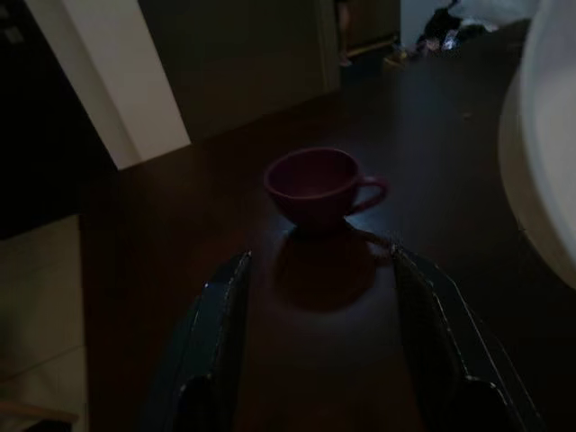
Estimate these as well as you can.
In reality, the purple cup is 0.09 metres wide.
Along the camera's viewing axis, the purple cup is 0.39 metres out.
